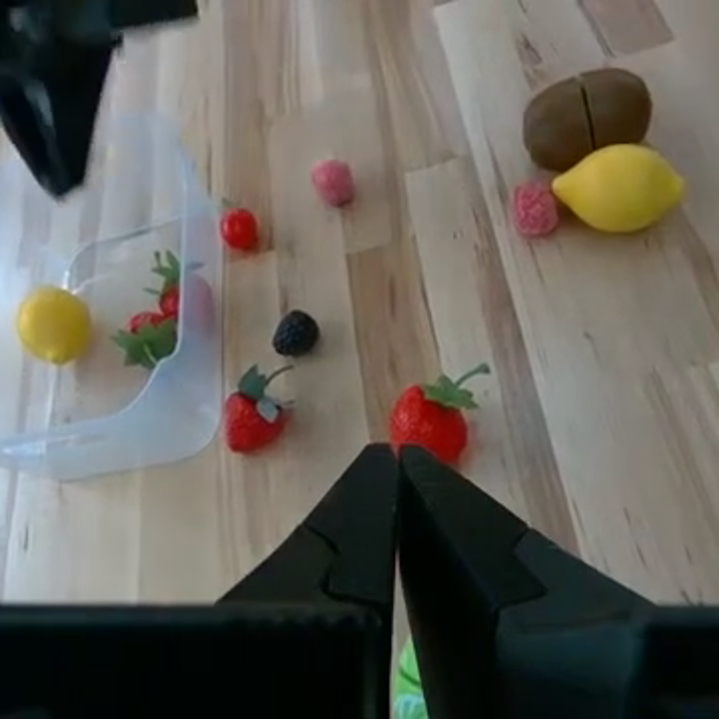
To put the kiwi on the opposite side of the strawberry at (254, 412) in the camera's view, should it be moved right or left? left
If the picture were mirrored vertically, on which side of the kiwi would the black blackberry show up, left or right? left
Sorting by position in the frame with the lowest in the image listed first, which of the black blackberry or the kiwi comes first? the black blackberry
